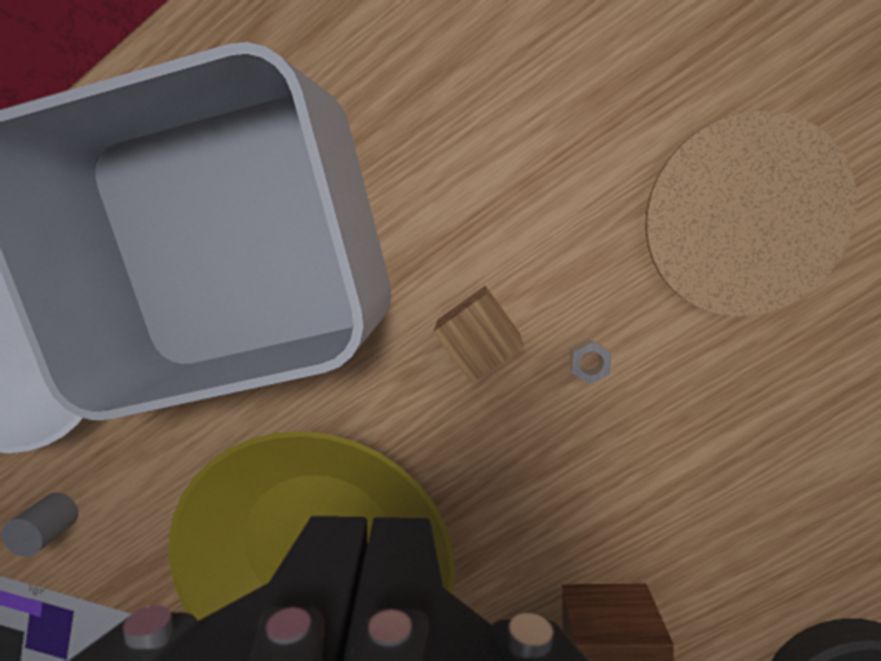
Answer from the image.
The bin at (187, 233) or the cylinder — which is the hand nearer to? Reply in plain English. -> It would be the bin.
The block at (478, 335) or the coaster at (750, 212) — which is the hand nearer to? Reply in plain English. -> It would be the block.
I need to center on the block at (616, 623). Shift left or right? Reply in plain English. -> Right, I think.
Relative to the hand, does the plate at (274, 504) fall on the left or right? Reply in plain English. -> Pretty sure it's left.
